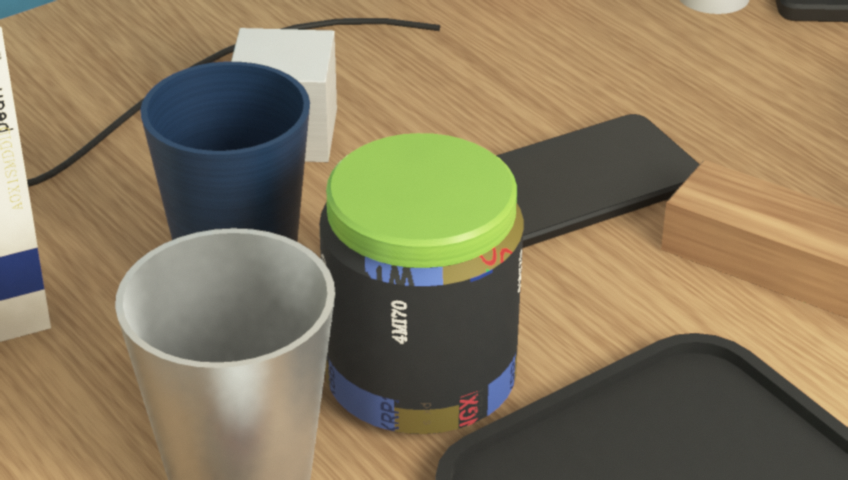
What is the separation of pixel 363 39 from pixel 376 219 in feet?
1.133

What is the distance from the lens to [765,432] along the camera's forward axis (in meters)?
0.790

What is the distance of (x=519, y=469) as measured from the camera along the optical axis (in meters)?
0.771

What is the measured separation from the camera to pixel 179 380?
2.245 feet

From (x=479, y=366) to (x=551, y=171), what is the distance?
7.77 inches

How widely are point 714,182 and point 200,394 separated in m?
0.323

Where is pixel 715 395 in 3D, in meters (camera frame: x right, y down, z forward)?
(0.134, 0.071, 0.809)

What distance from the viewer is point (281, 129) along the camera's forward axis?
851 mm

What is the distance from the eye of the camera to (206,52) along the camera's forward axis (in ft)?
3.442

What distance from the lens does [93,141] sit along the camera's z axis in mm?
968

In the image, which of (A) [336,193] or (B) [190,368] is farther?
(A) [336,193]

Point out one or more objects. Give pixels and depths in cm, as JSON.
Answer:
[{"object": "jar", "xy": [422, 282], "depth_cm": 73.2}]

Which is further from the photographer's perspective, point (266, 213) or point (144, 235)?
point (144, 235)

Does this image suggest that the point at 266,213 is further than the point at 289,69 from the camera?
No

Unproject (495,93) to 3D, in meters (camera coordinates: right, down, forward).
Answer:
(0.041, -0.084, 1.015)

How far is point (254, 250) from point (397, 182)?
6.8 centimetres

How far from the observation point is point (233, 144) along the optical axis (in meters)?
0.865

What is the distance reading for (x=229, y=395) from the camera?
0.687m
